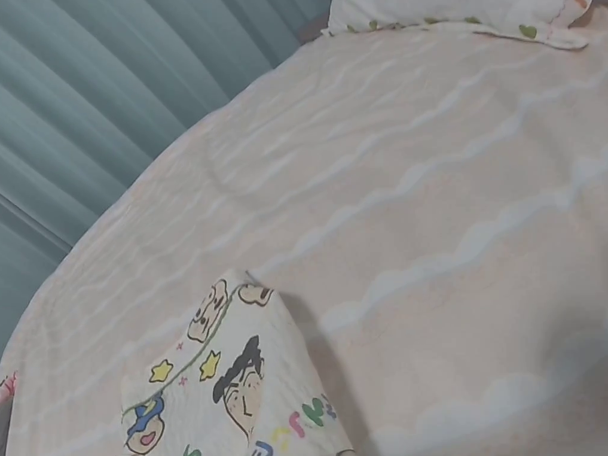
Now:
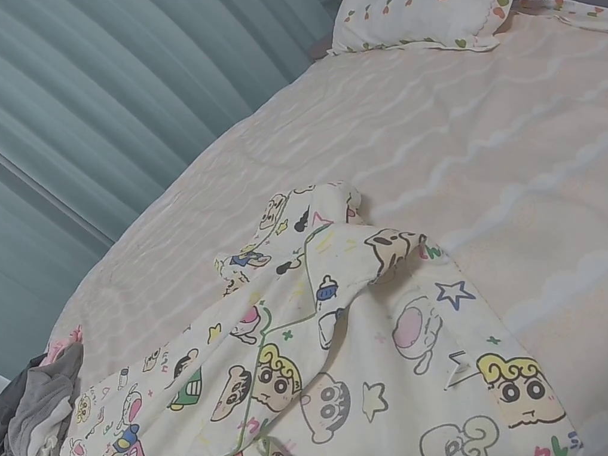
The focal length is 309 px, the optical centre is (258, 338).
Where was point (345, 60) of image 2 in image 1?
[346, 42]
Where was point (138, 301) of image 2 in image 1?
[60, 378]
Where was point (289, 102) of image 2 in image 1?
[270, 92]
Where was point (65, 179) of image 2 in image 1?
[17, 178]
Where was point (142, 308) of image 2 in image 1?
[60, 395]
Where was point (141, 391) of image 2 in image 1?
out of view
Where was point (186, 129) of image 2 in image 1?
[153, 120]
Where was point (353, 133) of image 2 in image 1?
[367, 158]
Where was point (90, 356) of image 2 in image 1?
[16, 431]
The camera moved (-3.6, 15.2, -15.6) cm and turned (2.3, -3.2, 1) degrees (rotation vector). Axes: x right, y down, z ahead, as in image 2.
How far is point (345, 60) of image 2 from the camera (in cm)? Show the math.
In image 1: (346, 42)
Lens distortion: too large to triangulate
Depth ≈ 64.2 cm
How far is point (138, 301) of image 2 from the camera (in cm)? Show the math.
In image 1: (60, 378)
Lens distortion: too large to triangulate
Depth ≈ 57.8 cm
